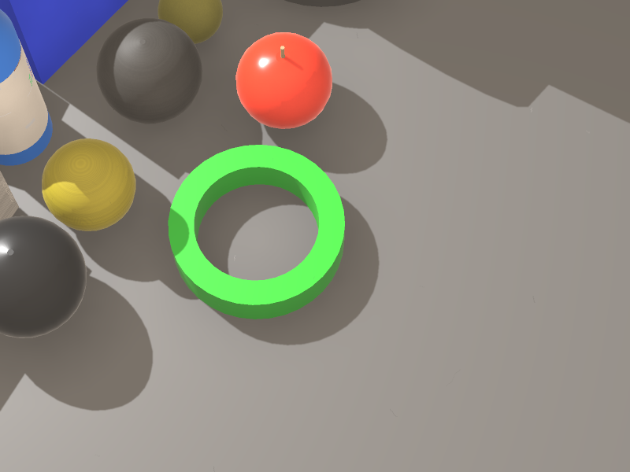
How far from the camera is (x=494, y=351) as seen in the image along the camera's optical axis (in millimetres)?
734

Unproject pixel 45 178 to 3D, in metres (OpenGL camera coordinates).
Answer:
(-0.161, 0.035, -0.733)

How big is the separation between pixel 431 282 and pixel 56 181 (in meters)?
0.234

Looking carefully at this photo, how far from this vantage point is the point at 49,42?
78.7cm

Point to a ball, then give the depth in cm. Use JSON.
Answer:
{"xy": [149, 70], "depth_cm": 74.4}

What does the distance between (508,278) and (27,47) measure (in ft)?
1.092

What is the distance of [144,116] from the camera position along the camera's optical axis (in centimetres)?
76.3

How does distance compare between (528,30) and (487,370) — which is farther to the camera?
(528,30)

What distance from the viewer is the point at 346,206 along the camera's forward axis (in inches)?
30.47

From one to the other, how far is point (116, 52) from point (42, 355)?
18.9cm

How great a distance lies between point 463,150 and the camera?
79.0cm

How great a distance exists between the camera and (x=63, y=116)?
802mm

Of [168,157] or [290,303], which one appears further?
[168,157]

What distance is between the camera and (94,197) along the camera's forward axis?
723 mm

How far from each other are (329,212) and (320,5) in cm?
16.5

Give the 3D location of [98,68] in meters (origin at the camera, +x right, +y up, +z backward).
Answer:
(-0.134, 0.104, -0.761)

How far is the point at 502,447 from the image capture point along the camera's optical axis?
0.710m

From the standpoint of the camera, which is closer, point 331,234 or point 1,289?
point 1,289
